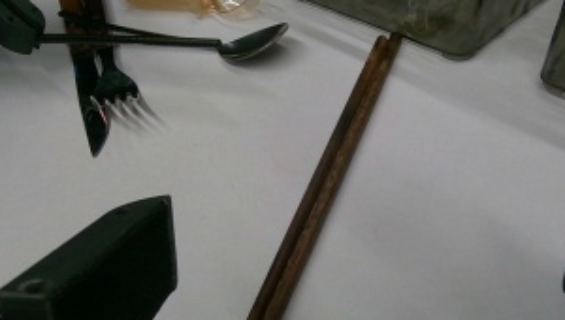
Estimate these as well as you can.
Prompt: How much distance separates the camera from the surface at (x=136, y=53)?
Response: Close to 29.3 cm.

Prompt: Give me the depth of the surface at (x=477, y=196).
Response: The camera is 15.5 cm from the surface at (x=477, y=196).

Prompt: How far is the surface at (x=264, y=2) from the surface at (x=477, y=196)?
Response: Approximately 22.1 cm.

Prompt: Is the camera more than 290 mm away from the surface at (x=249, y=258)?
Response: No

